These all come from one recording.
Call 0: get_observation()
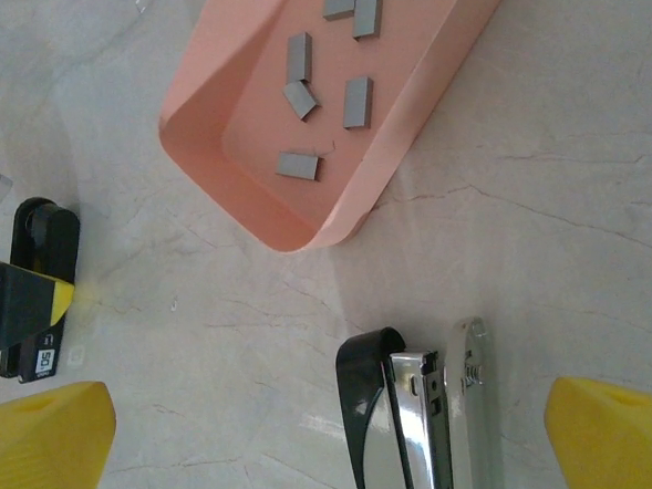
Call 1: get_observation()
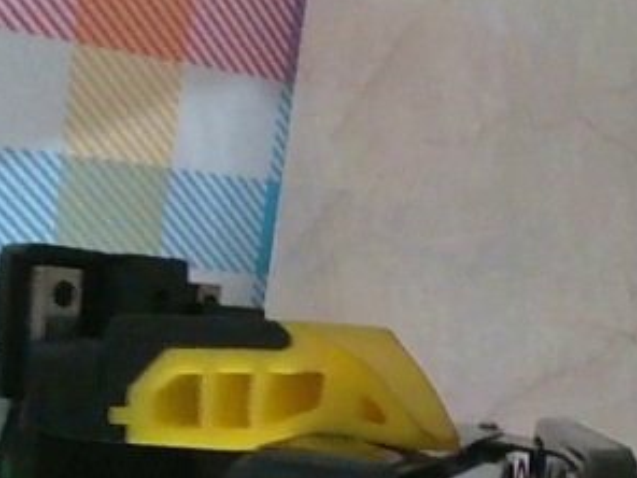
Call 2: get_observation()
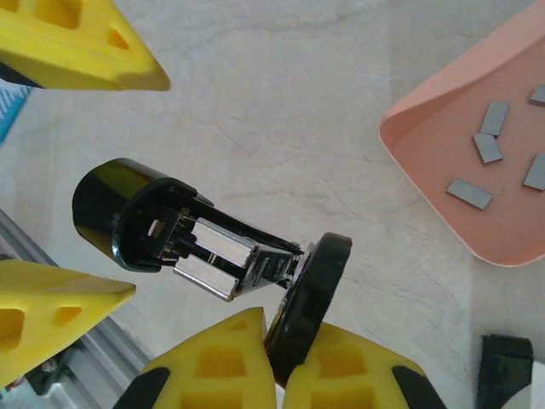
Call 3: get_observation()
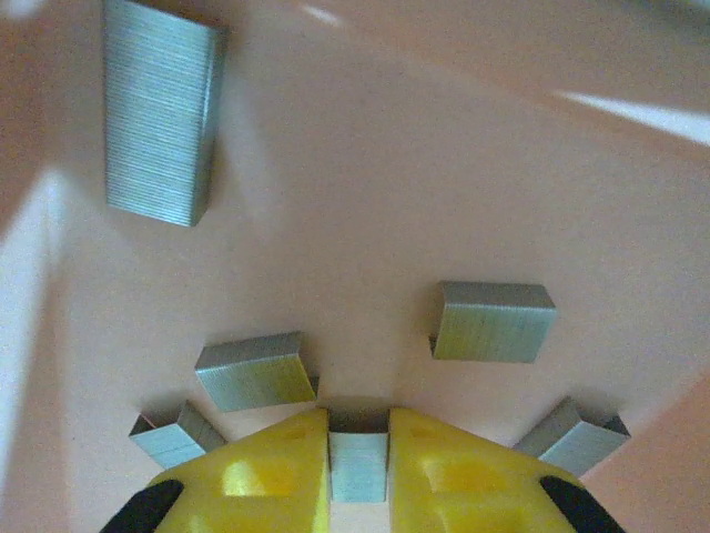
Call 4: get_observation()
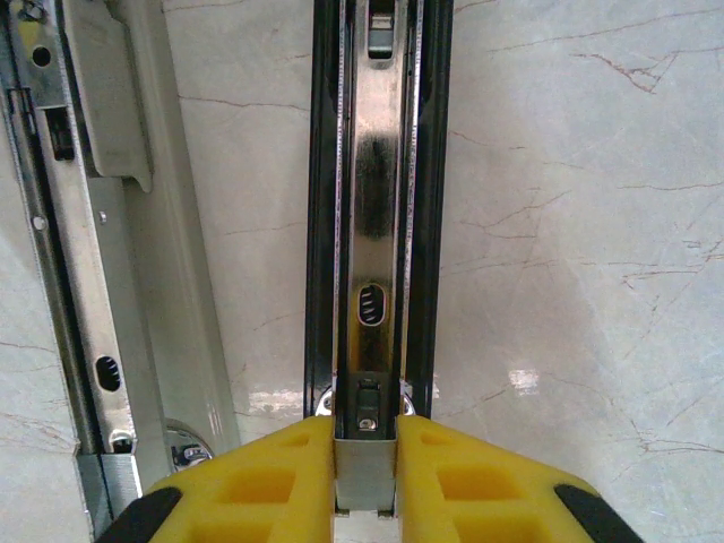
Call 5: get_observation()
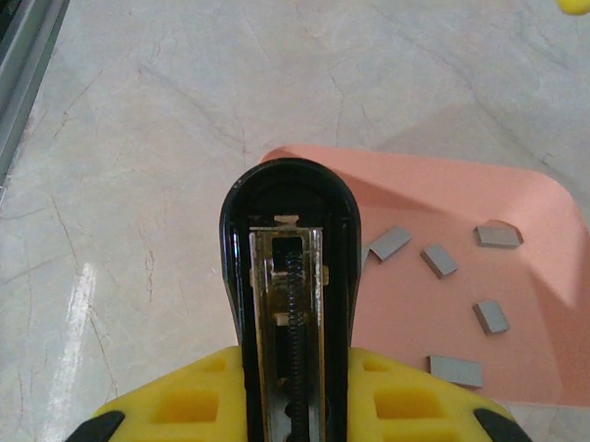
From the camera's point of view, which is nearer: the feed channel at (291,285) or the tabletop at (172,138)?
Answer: the feed channel
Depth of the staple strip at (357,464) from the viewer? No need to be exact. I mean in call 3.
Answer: 89 millimetres
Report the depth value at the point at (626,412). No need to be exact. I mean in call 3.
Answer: 89 millimetres
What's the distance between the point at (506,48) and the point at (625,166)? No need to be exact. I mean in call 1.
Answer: 114 millimetres
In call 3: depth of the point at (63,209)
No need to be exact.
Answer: 65 millimetres
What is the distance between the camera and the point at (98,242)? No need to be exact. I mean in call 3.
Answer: 69 millimetres
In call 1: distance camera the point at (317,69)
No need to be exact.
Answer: 658 millimetres
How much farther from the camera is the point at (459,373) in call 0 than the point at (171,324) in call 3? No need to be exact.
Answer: 77 millimetres
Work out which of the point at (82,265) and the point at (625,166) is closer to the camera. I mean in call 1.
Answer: the point at (82,265)
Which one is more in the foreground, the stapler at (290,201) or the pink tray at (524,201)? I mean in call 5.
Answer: the stapler
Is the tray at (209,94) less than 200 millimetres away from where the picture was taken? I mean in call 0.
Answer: no
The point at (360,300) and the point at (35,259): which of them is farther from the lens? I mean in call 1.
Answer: the point at (360,300)
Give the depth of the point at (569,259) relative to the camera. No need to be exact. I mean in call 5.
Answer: 215 millimetres
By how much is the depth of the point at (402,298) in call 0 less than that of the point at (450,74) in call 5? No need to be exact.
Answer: 144 millimetres
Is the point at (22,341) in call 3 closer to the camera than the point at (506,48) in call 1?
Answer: yes
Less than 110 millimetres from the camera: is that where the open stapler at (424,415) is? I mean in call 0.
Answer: no
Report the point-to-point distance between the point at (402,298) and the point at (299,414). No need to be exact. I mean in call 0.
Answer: 87 millimetres
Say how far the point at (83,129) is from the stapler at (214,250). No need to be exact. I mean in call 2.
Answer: 452 millimetres
